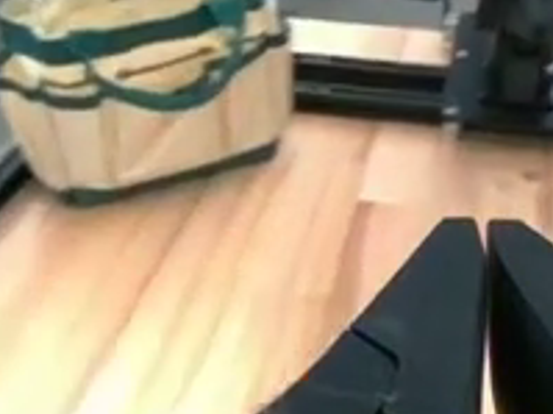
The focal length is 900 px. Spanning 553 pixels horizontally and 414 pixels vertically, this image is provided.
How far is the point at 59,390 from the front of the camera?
0.54 meters

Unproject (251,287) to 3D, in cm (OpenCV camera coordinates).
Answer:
(-1.4, 5.1, 60.2)

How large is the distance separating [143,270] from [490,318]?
0.54 m

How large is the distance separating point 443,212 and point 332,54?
24.7 centimetres

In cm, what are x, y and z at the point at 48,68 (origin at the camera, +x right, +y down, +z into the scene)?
(-14.3, -9.0, 59.5)

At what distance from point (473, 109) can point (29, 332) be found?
1.237ft

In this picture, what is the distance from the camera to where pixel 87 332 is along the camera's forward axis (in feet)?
1.89

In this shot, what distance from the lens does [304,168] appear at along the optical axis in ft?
2.33

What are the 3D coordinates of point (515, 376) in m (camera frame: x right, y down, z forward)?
(0.024, 0.017, 0.088)

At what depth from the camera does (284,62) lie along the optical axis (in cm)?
67.5

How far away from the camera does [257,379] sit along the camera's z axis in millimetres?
536

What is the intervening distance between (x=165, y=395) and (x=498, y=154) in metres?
0.34

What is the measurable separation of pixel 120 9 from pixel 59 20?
0.07m

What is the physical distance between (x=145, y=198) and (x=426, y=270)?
607mm

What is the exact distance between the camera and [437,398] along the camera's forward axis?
65mm

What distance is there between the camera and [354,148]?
2.397 feet

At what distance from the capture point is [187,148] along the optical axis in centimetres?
66.1

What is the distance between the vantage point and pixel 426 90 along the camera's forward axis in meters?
0.78
